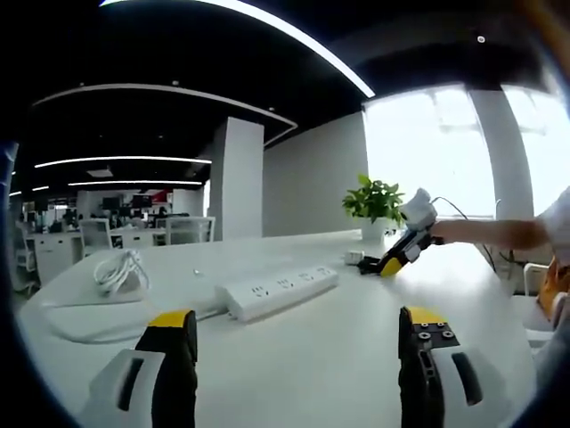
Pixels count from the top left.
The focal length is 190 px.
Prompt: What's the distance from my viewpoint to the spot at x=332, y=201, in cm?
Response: 285.5 centimetres

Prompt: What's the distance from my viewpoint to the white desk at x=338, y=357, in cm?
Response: 14.1 centimetres

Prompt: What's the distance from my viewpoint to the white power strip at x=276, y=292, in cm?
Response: 24.9 centimetres

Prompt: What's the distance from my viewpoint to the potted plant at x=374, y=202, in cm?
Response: 92.5 centimetres

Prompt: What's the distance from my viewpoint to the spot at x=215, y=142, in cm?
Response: 327.4 centimetres

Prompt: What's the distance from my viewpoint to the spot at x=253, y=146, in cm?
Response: 336.2 centimetres

